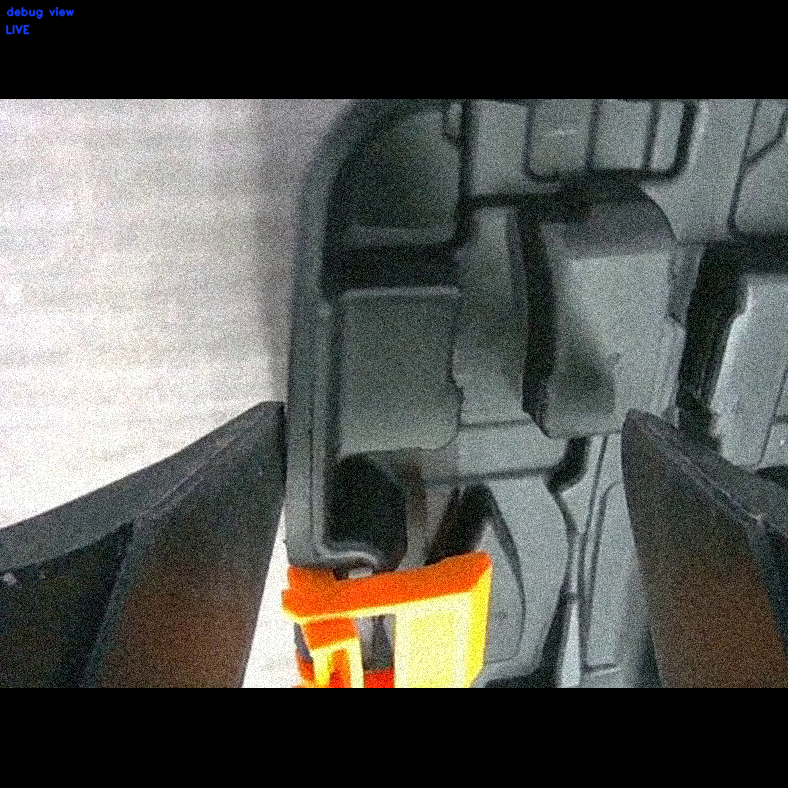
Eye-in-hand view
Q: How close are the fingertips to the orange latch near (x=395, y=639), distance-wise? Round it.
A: 5 centimetres
